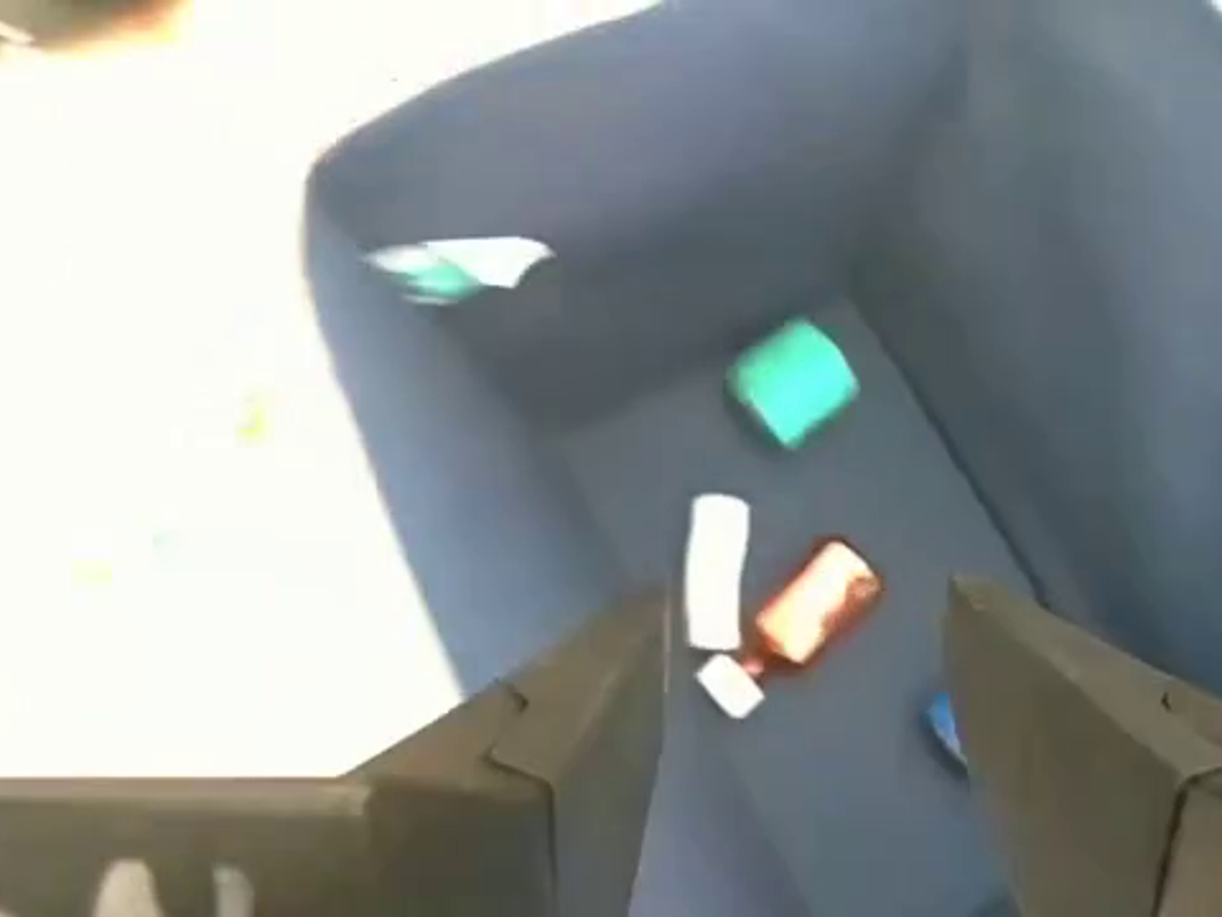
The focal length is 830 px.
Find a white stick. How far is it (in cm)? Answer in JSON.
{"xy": [716, 566], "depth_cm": 45.1}
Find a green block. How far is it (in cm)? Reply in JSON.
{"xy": [795, 383], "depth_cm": 44.4}
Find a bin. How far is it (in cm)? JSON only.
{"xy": [1029, 306], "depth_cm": 37.0}
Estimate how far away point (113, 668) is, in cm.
42.9
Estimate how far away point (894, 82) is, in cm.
31.0
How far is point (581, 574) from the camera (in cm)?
35.4
